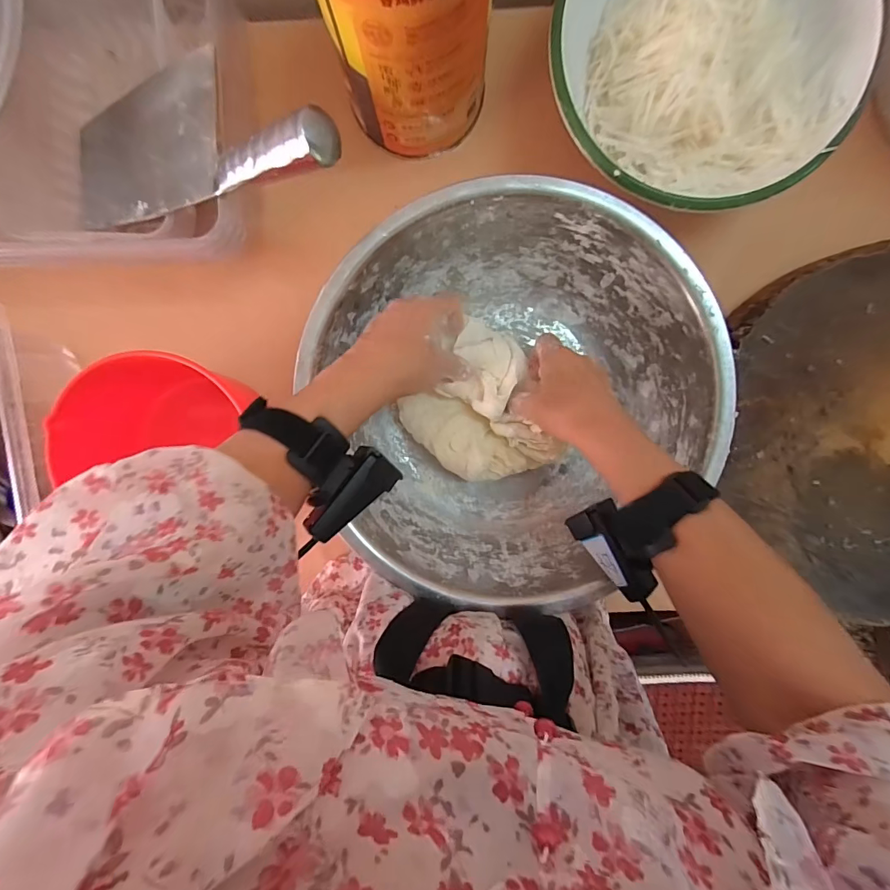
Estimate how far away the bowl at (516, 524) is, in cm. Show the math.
Edge pixels: (293, 385), (736, 385)
Real size ≈ 40.4 cm
Apparent size = 736 - 293 = 443 px
Focal length ≈ 430 px
Depth = focal length * real size / apparent size = 430 * 40.4 / 443 = 39.2 cm
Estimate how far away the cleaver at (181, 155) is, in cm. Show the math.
Edge pixels: (80, 208), (338, 130)
Real size ≈ 20.8 cm
Apparent size = sqrt((338 - 80)^2 + (208 - 130)^2) = 270 px
Depth = focal length * real size / apparent size = 430 * 20.8 / 270 = 33.1 cm
